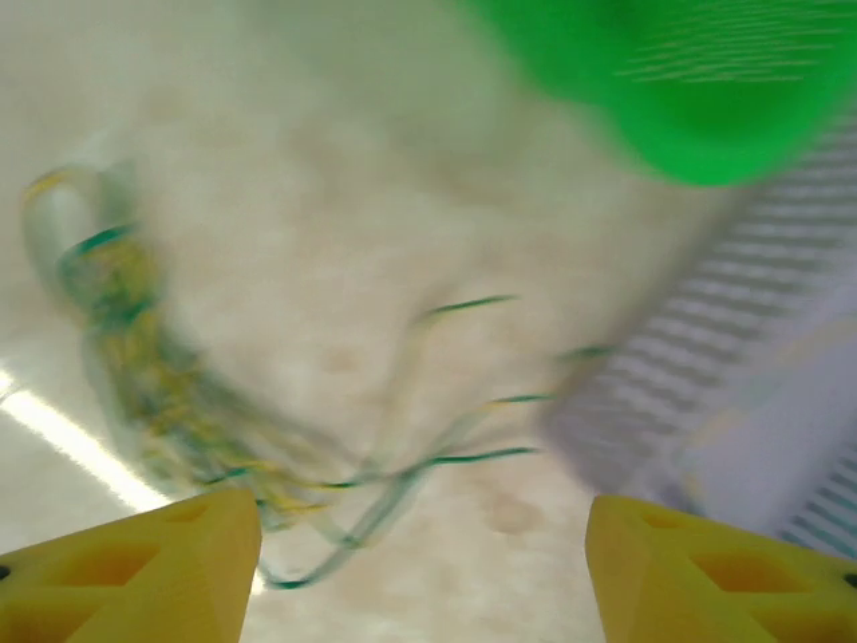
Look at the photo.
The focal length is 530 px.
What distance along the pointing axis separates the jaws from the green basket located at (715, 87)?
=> Roughly 15cm
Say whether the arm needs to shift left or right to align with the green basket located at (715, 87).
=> Right
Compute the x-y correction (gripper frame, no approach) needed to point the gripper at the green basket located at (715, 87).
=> 11cm right, 7cm up
